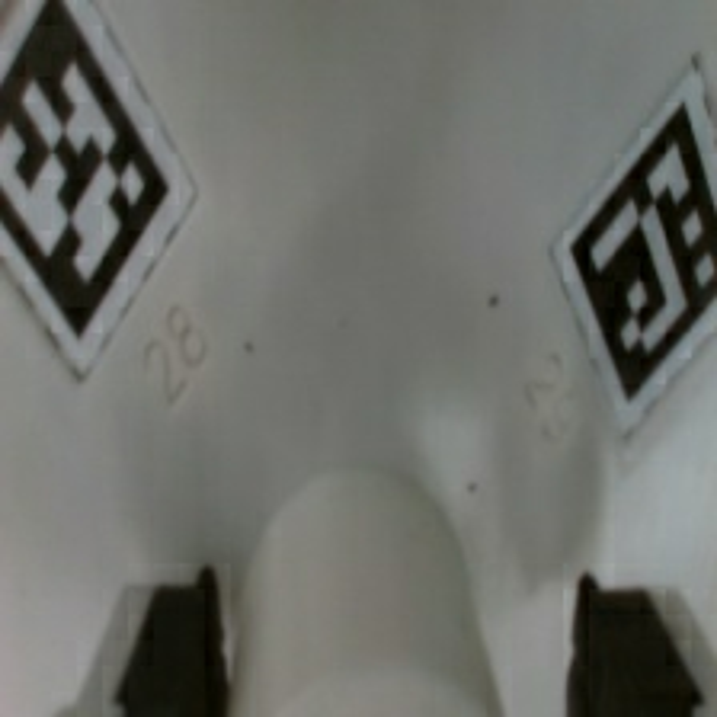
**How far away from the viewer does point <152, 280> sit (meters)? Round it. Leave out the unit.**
0.08

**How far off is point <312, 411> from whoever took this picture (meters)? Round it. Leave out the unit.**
0.09

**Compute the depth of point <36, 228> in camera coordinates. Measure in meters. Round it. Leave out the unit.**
0.08

